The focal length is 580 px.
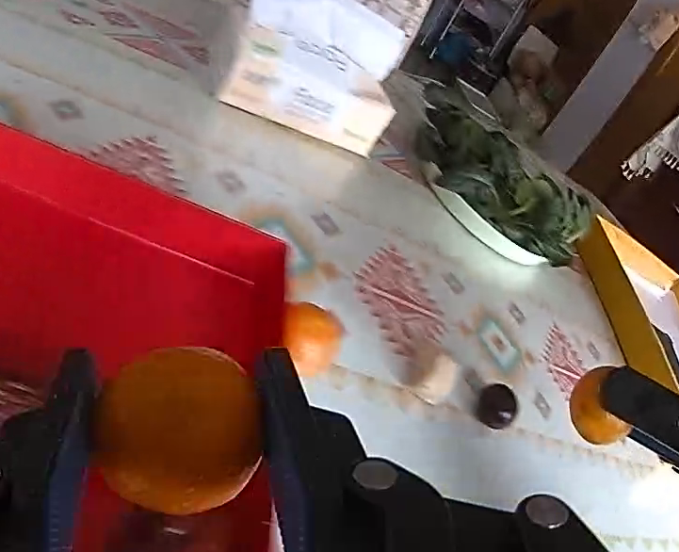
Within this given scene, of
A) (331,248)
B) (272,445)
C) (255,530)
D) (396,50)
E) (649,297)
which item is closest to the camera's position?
(272,445)

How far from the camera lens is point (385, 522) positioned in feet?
0.250

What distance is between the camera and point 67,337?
8.69 inches

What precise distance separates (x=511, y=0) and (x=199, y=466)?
4274 mm

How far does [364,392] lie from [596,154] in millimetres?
2960

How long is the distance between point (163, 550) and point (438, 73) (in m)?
3.940

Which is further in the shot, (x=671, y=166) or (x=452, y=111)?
(x=671, y=166)

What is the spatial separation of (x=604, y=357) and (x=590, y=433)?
33.6cm

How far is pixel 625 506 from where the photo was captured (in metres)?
0.386

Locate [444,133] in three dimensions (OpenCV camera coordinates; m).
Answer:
(0.106, -0.135, 0.551)

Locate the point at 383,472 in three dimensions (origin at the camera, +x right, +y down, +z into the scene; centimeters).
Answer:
(0.8, 3.2, 9.1)

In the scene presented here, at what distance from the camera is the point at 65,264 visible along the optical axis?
9.55 inches

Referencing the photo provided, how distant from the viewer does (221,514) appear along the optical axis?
7.25 inches

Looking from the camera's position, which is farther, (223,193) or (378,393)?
(223,193)

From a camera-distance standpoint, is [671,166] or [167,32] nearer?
[167,32]

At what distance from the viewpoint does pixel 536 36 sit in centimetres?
366.4

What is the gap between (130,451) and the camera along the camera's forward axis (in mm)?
100

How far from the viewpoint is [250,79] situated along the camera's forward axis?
40.4 cm

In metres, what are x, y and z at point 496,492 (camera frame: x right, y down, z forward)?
(0.098, 0.125, 0.316)

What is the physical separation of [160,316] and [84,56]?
9.09 inches

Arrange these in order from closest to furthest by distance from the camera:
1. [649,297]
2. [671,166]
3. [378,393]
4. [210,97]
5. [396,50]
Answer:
[378,393], [210,97], [396,50], [649,297], [671,166]

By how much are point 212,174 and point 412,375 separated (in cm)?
17.5

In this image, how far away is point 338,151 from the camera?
18.70 inches
